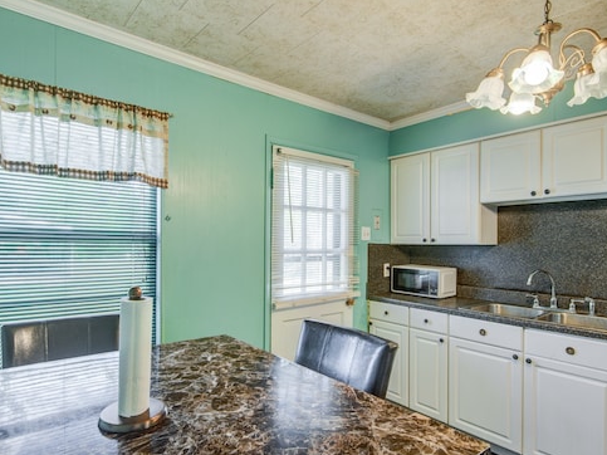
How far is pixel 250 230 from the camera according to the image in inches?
101

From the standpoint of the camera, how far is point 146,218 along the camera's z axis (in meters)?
2.16

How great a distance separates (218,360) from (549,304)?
8.10 ft

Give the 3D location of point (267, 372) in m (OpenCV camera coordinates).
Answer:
(-0.13, 0.52, 1.28)

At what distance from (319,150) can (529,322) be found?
6.09 ft

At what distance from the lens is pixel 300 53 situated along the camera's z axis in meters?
2.30

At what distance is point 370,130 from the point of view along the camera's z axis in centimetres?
346

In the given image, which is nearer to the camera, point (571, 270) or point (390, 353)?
point (390, 353)

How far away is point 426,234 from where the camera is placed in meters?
3.25

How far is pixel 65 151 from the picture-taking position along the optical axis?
184 centimetres

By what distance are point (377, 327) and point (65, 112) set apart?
8.97ft

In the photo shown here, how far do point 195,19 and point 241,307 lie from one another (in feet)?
5.70

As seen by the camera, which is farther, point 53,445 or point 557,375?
point 557,375

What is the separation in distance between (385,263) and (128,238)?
2.29m

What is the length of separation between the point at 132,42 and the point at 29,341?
5.47 ft

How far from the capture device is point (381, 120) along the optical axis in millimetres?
3521

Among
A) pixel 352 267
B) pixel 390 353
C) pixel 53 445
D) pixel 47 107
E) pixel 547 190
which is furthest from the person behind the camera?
pixel 352 267

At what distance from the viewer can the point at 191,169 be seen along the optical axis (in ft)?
7.57

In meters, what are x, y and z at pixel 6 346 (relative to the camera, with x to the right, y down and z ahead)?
(-1.17, 0.47, 1.36)

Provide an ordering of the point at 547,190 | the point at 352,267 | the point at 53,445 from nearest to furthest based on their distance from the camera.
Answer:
the point at 53,445 → the point at 547,190 → the point at 352,267

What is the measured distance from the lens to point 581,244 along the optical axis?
267cm

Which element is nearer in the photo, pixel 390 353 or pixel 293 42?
pixel 390 353

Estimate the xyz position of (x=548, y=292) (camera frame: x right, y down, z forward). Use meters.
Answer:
(1.79, 0.48, 2.82)
